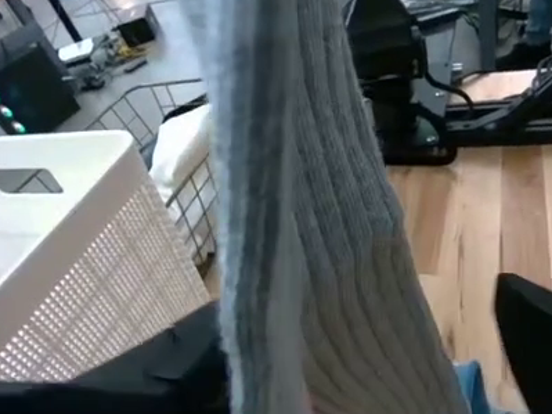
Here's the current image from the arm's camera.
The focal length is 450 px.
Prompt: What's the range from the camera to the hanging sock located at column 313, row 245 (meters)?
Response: 0.084 m, roughly.

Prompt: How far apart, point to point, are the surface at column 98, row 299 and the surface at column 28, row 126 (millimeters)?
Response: They're about 3406 mm apart.

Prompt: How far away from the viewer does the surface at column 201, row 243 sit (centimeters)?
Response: I'd estimate 49.0 cm.

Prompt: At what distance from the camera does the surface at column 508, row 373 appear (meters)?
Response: I'd say 0.313 m.

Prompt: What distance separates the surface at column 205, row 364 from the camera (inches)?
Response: About 2.7 in.

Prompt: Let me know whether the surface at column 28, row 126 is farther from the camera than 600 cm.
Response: no

